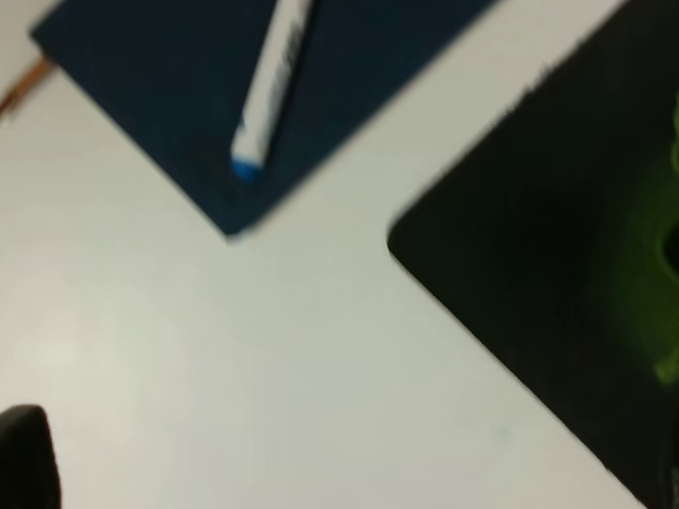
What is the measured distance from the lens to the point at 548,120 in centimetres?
38.0

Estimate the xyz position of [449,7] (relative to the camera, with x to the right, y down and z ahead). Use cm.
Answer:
(5.5, -12.3, 37.2)

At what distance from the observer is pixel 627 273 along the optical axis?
383mm

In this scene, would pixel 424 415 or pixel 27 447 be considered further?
pixel 424 415

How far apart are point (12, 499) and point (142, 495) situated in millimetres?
299

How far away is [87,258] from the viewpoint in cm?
38.4

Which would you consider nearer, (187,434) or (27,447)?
(27,447)

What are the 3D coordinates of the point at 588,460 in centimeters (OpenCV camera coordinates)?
(13.2, 10.9, 39.0)

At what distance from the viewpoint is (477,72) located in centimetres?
38.1

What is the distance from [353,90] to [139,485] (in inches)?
9.31

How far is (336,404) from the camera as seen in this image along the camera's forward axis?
38.7 cm

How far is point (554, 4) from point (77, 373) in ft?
1.026

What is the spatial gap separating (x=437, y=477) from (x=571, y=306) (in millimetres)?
115

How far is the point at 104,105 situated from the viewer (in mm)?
378

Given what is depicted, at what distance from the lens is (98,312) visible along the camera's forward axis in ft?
1.263

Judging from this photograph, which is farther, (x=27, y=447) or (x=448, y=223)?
(x=448, y=223)

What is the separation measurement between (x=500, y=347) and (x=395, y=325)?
56mm

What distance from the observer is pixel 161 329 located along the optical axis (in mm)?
385

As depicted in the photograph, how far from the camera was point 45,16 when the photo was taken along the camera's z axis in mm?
378

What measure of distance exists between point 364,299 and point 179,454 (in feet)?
0.422

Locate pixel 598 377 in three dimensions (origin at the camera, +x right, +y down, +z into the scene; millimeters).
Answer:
(135, 64, 385)
